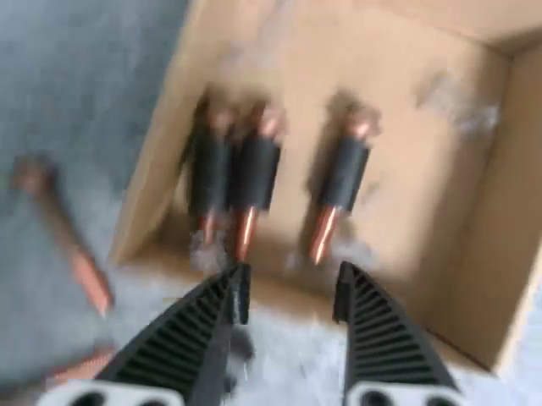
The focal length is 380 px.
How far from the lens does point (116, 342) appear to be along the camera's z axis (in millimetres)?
175

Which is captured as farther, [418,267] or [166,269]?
[418,267]

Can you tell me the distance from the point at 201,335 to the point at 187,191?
0.301 ft

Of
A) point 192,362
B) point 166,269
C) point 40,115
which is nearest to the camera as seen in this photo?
point 192,362

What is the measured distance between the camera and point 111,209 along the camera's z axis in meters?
0.175

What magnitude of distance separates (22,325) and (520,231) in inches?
8.48

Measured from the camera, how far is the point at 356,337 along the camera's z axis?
90mm

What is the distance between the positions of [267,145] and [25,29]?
0.404 ft

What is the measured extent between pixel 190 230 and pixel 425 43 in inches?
5.72

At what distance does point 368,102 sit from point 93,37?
0.432 feet

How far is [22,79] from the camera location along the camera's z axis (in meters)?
0.172

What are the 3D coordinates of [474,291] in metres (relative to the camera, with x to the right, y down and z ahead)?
(0.083, 0.038, 0.164)

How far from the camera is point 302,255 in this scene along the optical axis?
181mm

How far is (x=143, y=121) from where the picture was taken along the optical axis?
0.177 metres

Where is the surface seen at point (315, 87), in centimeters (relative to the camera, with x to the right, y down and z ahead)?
(1.7, -5.6, 18.3)

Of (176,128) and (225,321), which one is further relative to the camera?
(176,128)

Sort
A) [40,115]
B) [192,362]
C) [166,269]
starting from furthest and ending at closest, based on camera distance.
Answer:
[40,115] → [166,269] → [192,362]

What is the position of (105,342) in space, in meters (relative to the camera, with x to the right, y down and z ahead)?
(-0.079, 0.063, 0.174)

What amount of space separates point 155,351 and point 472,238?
0.150 meters

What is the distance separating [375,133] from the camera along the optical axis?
17.5 cm

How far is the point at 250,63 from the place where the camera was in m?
0.179

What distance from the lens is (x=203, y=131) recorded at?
6.40 inches
